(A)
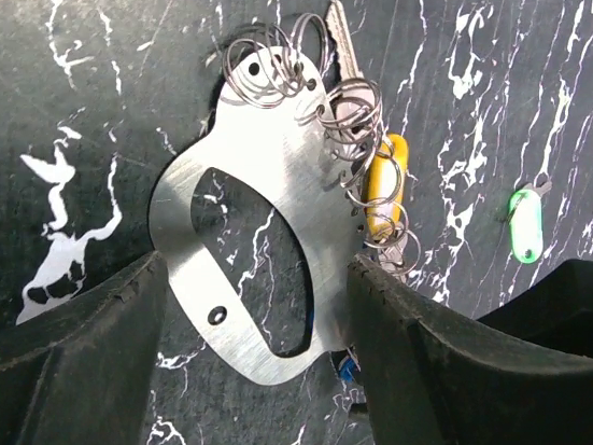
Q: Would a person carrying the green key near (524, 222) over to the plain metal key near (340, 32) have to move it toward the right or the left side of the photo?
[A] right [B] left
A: B
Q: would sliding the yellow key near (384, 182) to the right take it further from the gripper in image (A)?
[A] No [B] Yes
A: B
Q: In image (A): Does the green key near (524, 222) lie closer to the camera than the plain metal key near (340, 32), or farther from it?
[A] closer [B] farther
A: B
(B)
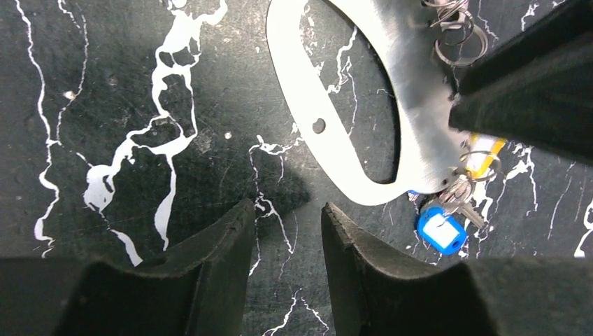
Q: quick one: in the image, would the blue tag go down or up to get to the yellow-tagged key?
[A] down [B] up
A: B
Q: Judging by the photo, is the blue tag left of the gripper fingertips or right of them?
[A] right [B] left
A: A
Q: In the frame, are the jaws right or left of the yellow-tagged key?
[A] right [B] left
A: B
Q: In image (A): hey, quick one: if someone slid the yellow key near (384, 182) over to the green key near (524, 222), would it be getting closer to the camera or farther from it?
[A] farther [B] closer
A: A
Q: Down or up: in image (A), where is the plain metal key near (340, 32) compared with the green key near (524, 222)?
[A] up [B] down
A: A
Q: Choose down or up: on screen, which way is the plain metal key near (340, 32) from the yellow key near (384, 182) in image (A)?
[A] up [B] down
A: A
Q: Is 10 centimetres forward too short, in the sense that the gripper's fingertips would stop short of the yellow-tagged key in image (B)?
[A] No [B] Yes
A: A
